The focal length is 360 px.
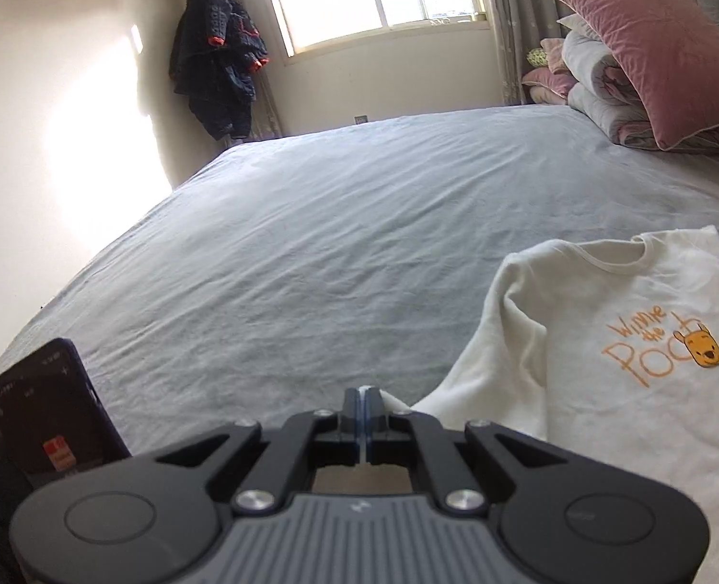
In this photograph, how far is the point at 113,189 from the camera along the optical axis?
1489mm

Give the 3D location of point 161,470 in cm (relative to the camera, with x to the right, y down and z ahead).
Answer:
(-4.3, 3.8, 6.1)

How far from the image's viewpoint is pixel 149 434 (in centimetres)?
29.2

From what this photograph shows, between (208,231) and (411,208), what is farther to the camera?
(208,231)

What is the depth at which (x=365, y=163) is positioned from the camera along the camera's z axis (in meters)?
0.84

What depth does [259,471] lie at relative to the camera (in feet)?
0.22

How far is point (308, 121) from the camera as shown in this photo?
237.8 cm

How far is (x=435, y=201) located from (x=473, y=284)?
24.3 cm

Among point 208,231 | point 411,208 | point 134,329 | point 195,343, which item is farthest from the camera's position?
point 208,231

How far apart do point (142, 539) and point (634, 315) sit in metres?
0.38

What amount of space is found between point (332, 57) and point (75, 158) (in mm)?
1727

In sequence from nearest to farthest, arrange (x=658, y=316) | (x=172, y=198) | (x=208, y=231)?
(x=658, y=316) → (x=208, y=231) → (x=172, y=198)

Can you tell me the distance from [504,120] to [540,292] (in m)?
0.95

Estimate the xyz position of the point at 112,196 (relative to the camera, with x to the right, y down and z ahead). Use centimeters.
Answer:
(-127.2, -51.4, 148.5)

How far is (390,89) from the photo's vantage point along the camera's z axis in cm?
214.5

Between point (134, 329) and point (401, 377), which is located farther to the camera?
point (134, 329)

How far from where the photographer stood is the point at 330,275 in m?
0.45

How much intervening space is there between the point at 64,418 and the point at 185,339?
0.30m

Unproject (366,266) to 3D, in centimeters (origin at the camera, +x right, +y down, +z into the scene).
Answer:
(0.9, -3.2, 45.0)

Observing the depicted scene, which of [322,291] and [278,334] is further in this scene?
[322,291]

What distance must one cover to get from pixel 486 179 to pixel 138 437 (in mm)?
658

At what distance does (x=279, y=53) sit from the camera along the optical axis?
2081 millimetres

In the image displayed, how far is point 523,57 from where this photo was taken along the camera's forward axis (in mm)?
1670
